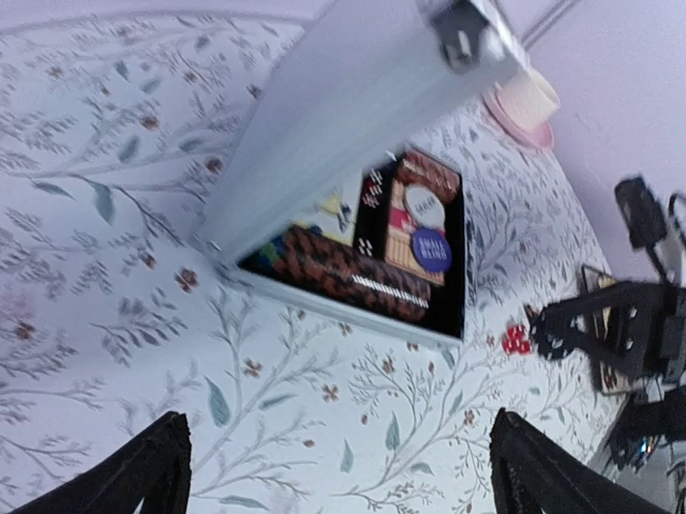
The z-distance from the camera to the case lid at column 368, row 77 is 10 cm.
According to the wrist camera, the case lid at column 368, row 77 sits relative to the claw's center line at 9 cm up.
